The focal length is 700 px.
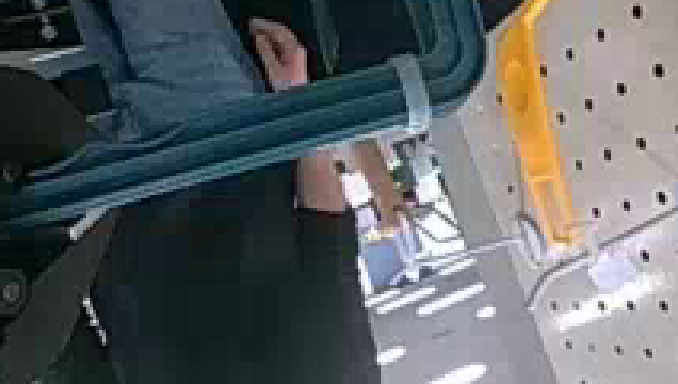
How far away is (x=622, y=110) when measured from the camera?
1.107ft

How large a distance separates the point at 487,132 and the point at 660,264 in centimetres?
16.4

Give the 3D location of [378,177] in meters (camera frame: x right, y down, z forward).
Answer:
(0.027, -0.009, 0.448)

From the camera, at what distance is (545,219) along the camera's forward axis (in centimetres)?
28.3

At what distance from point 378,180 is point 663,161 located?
18.2cm

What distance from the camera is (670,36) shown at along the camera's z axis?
0.293 m

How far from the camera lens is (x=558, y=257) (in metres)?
0.436

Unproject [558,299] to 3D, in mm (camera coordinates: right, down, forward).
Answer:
(148, 73, 455)

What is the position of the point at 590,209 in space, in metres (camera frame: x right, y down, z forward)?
(0.145, 0.010, 0.389)

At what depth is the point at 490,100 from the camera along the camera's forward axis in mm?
457

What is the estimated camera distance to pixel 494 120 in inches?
18.08

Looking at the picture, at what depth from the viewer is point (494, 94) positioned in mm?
449

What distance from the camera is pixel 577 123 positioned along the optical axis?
0.375 meters

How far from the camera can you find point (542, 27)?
38.0cm
